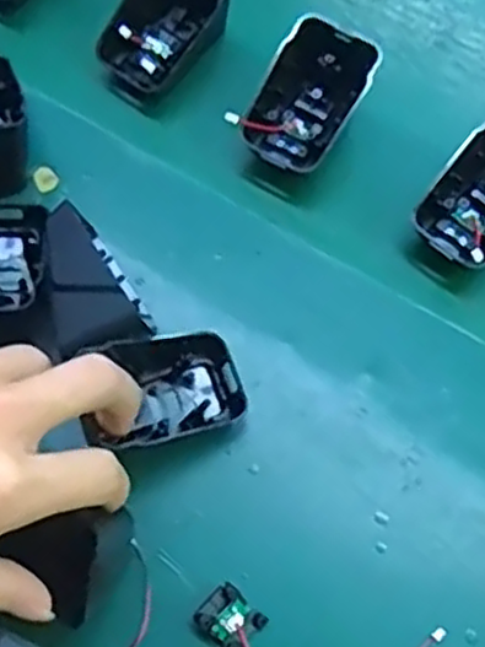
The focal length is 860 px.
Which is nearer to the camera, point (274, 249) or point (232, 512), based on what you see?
point (232, 512)

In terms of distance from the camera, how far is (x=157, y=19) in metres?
0.45

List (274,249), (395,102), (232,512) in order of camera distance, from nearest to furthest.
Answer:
(232,512) → (274,249) → (395,102)

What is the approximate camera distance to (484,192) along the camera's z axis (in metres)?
0.41

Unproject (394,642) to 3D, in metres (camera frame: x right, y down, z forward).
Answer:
(0.061, 0.128, 0.338)

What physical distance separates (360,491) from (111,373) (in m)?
0.13

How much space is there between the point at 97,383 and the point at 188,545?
0.10 meters

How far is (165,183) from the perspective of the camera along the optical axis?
0.42 metres

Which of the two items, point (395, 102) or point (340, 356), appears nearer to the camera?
point (340, 356)

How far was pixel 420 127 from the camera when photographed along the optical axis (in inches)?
17.79

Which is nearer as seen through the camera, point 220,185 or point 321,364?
point 321,364

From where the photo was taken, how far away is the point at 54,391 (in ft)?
0.93

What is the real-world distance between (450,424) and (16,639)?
200mm

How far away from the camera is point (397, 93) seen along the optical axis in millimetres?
458

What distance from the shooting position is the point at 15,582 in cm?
29.5

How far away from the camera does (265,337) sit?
39.2cm

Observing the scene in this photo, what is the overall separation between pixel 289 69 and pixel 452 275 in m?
0.12

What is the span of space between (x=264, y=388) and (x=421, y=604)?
0.369 feet

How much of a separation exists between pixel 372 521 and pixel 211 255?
14.2 cm

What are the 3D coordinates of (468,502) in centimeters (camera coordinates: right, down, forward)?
(9.5, 7.6, 36.2)

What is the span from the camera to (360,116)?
0.45 m

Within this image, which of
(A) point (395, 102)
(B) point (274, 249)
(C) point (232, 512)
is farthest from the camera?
(A) point (395, 102)

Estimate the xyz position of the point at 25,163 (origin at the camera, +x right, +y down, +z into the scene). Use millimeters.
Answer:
(-101, -73, 401)
